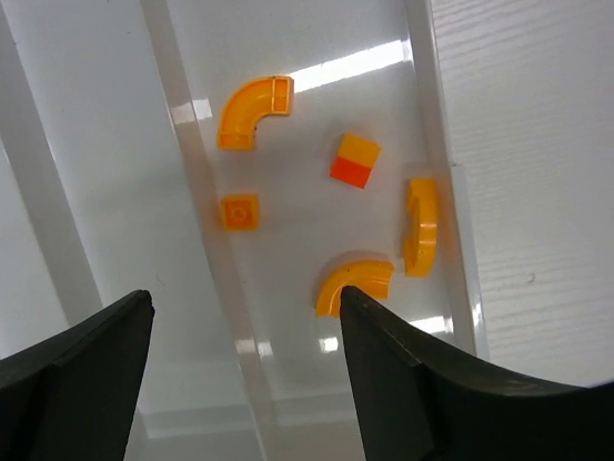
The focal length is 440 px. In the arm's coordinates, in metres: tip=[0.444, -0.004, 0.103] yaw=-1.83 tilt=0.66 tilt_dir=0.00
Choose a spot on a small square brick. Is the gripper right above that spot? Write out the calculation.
Small square brick: pixel (239, 211)
Spot straight below the gripper: (277, 246)
Gap right in the image: about -0.016 m
Gap up in the image: about 0.018 m
Image right, in the arm's axes = (cos(yaw), sin(yaw)) = (cos(-1.83), sin(-1.83)) = (-0.256, -0.967)
Image up, in the arm's axes = (-sin(yaw), cos(yaw)) = (0.967, -0.256)
Move = gap right * image right + gap up * image up = -0.016 * (-0.256, -0.967) + 0.018 * (0.967, -0.256) = (0.022, 0.011) m
Target = tip + move = (0.444, -0.004) + (0.022, 0.011) = (0.466, 0.007) m
Distance to move = sqrt(0.022^2 + 0.011^2) = 0.025 m
Lined up (within 0.02 m)? 0.025 >= 0.02, so no
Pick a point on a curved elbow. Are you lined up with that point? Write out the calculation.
Curved elbow: pixel (253, 109)
Spot straight below the gripper: (277, 246)
Gap right in the image: about -0.009 m
Gap up in the image: about 0.065 m
Image right, in the arm's axes = (cos(yaw), sin(yaw)) = (cos(-1.83), sin(-1.83)) = (-0.256, -0.967)
Image up, in the arm's axes = (-sin(yaw), cos(yaw)) = (0.967, -0.256)
Move = gap right * image right + gap up * image up = -0.009 * (-0.256, -0.967) + 0.065 * (0.967, -0.256) = (0.065, -0.008) m
Target = tip + move = (0.444, -0.004) + (0.065, -0.008) = (0.509, -0.012) m
Distance to move = sqrt(0.065^2 + (-0.008)^2) = 0.065 m
Lined up (within 0.02 m)? 0.065 >= 0.02, so no
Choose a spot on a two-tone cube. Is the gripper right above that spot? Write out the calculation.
Two-tone cube: pixel (355, 158)
Spot straight below the gripper: (277, 246)
Gap right in the image: about 0.036 m
Gap up in the image: about 0.044 m
Image right, in the arm's axes = (cos(yaw), sin(yaw)) = (cos(-1.83), sin(-1.83)) = (-0.256, -0.967)
Image up, in the arm's axes = (-sin(yaw), cos(yaw)) = (0.967, -0.256)
Move = gap right * image right + gap up * image up = 0.036 * (-0.256, -0.967) + 0.044 * (0.967, -0.256) = (0.033, -0.046) m
Target = tip + move = (0.444, -0.004) + (0.033, -0.046) = (0.477, -0.050) m
Distance to move = sqrt(0.033^2 + (-0.046)^2) = 0.057 m
Lined up (within 0.02 m)? 0.057 >= 0.02, so no
